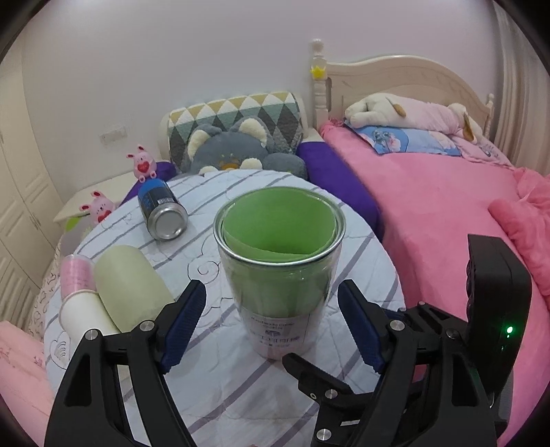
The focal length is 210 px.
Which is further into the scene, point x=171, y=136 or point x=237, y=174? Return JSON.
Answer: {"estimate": "point x=171, y=136"}
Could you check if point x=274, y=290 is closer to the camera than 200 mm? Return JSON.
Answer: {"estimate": true}
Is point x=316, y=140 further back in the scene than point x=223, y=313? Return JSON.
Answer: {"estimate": true}
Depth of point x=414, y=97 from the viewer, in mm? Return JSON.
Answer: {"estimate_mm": 907}
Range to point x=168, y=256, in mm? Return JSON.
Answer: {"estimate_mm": 270}
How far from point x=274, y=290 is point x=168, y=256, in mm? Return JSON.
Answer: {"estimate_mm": 226}
